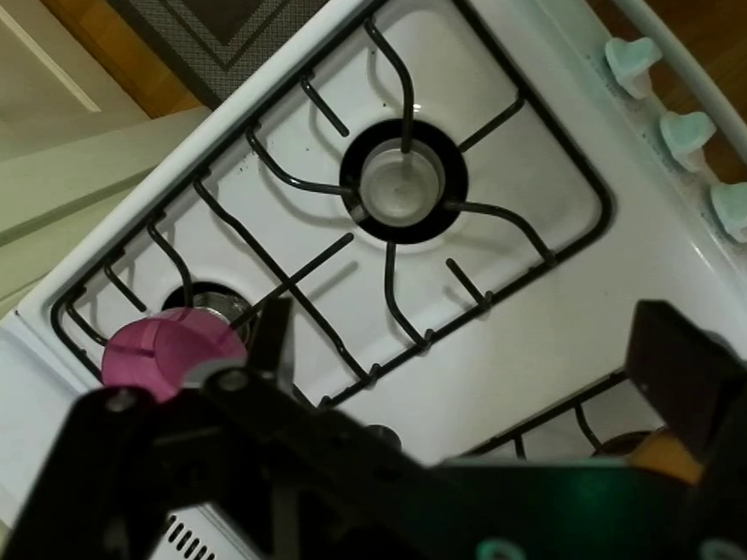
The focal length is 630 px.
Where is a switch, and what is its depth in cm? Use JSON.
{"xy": [634, 55], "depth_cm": 40.9}
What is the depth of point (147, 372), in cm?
48.8
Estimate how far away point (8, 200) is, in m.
0.793
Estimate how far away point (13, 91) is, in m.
1.103
